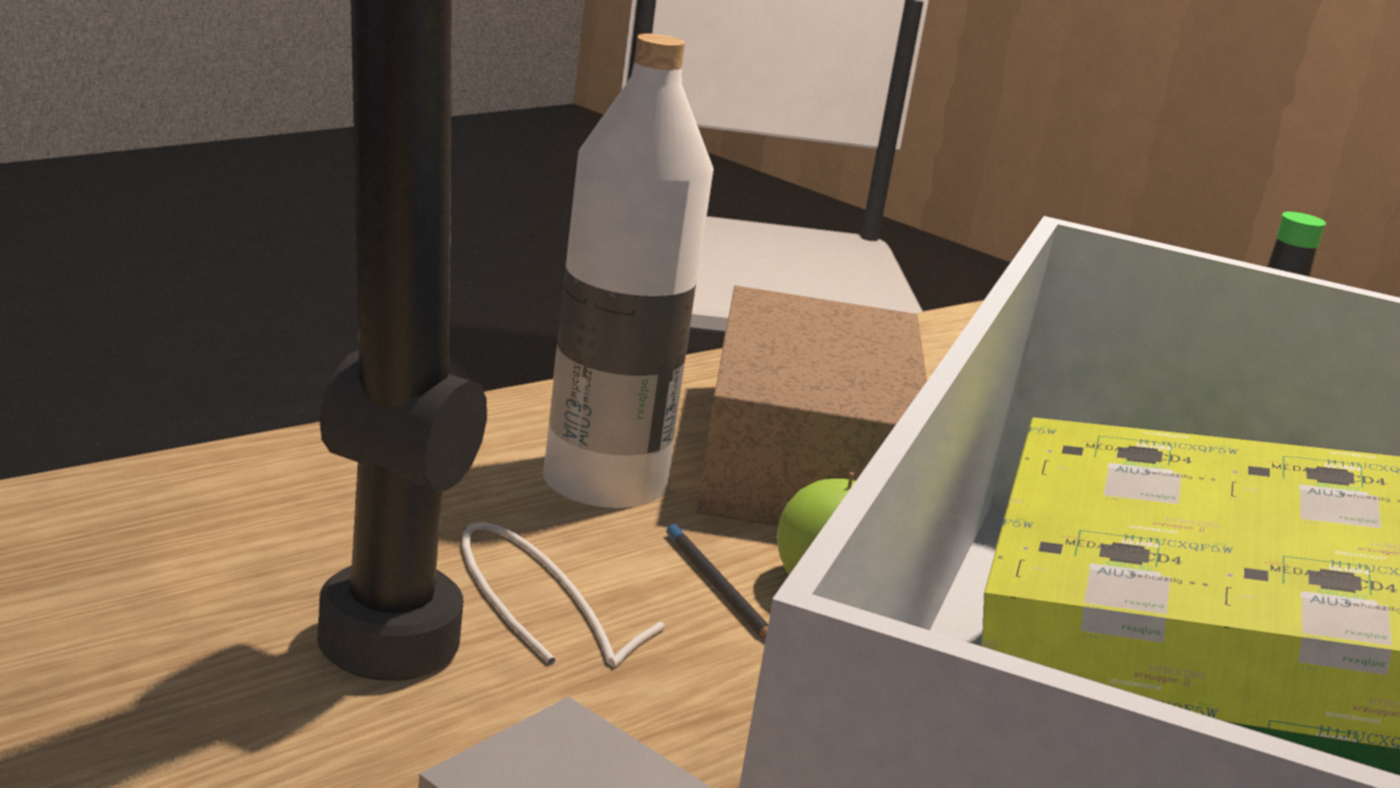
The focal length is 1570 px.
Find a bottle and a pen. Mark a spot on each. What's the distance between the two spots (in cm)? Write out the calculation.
Bottle: at (629, 289), depth ≈ 101.2 cm
Pen: at (718, 580), depth ≈ 98.8 cm
Offset across the image ≈ 19.3 cm
Depth offset = 101.2 - 98.8 = 2.4 cm
Total distance = √(offset across the image² + depth offset²) = √(19.3² + 2.4²) = 19.4 cm
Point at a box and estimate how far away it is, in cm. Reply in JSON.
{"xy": [803, 397], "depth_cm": 106.7}
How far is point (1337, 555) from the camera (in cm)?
81.5
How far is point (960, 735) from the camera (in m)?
0.55
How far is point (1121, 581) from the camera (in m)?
0.81
